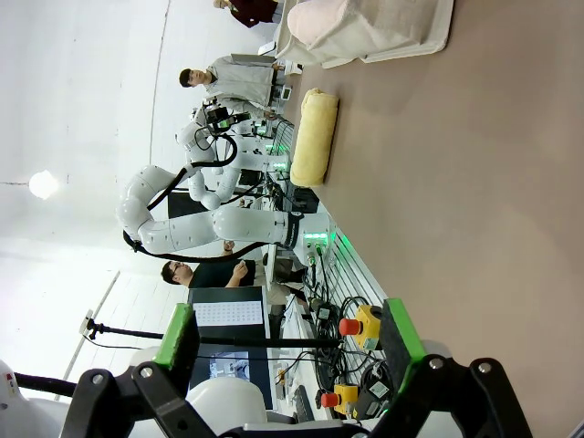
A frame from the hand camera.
Prompt: For this image, determine the depth of the surface at [58, 338].
Response: 2.48 m

Prompt: Which is closer to the camera if you compare the surface at [314, 397] and the surface at [32, 69]?
Response: the surface at [314, 397]

Prompt: depth from camera for the surface at [164, 34]
Response: 3.97 m

Prompt: For this image, is the camera closer to the surface at [96, 89] or not, when compared with the surface at [388, 281]?
Response: nope

